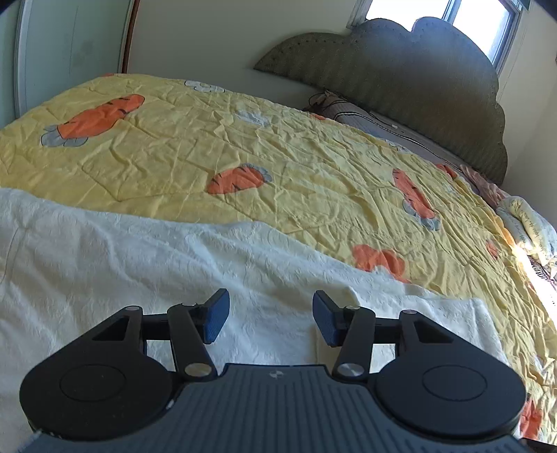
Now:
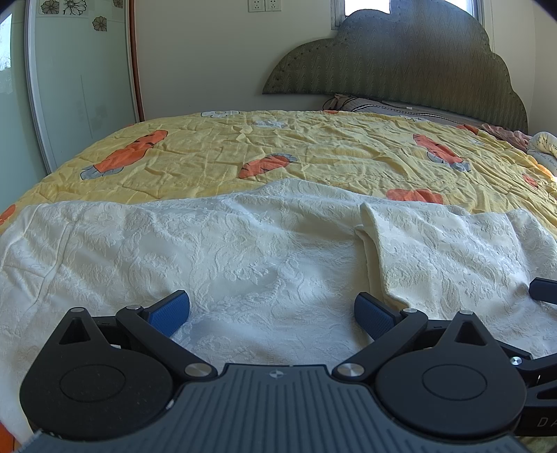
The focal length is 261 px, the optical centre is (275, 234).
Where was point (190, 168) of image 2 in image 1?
[158, 162]
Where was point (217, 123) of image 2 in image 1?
[198, 101]
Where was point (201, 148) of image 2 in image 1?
[174, 135]
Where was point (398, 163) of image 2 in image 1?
[371, 210]
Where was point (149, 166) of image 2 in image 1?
[114, 146]
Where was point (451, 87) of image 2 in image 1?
[443, 119]
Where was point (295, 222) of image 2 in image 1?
[258, 281]
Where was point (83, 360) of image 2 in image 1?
on the gripper
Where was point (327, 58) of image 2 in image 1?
[330, 53]
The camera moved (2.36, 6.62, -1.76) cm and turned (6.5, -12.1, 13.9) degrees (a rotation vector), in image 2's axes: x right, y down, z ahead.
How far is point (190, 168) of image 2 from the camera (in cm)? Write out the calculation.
In image 1: (158, 162)
Lens distortion: too large to triangulate
Estimated depth ~ 33.4 cm
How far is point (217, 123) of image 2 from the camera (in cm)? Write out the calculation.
In image 1: (198, 101)
Lens distortion: too large to triangulate
Estimated depth ~ 54.7 cm
